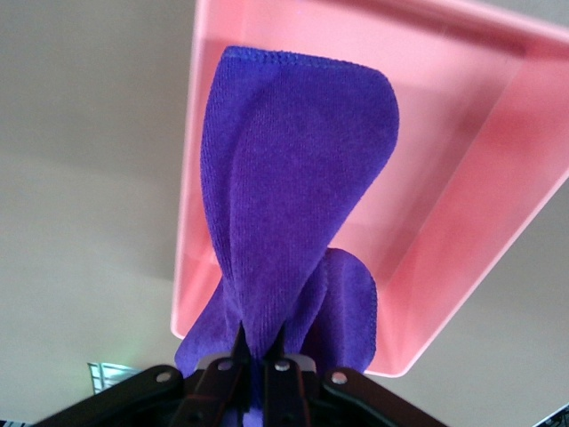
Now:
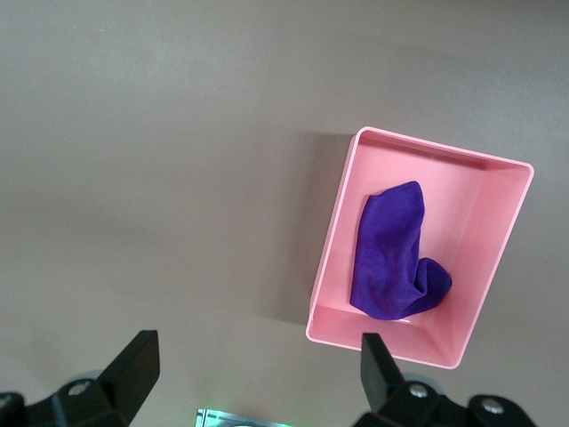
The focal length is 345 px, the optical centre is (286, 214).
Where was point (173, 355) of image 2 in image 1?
[36, 311]
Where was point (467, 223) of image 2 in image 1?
[467, 156]
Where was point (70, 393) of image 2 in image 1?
on the gripper
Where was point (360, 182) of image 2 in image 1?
hidden
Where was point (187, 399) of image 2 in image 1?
[73, 353]
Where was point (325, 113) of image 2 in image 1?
out of view
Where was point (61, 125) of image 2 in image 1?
out of view
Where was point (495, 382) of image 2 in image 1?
[459, 352]
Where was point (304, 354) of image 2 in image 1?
hidden
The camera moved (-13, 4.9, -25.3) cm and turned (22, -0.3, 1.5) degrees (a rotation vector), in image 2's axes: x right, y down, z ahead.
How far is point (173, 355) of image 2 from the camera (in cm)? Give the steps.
Match in image 1: (36, 311)
Lens distortion: small
Corrected for the turn = (36, 311) rotated by (-22, 0.3, -1.5) degrees = (-11, 489)
Shift in x = -11 - 173 = -184 px
Pixels from centre = -11 - 286 = -297 px
Depth = (focal length × move right - pixels from centre × move ahead) / shift = (345 × (-13) - (-297) × (-25.3)) / (-184) = (-4485 - 7514.1) / (-184) = -11999.1 / (-184) = 65.2 cm
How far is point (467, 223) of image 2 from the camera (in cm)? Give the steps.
Match in image 1: (467, 156)
Lens distortion: small
Corrected for the turn = (467, 156) rotated by (-22, 0.3, -1.5) degrees = (471, 285)
Shift in y = 285 - 223 = 62 px
Pixels from centre = 285 - 214 = 71 px
Depth = (focal length × move down - pixels from centre × move ahead) / shift = (345 × 4.9 - 71 × (-25.3)) / 62 = (1690.5 - (-1796.3)) / 62 = 3486.8 / 62 = 56.2 cm
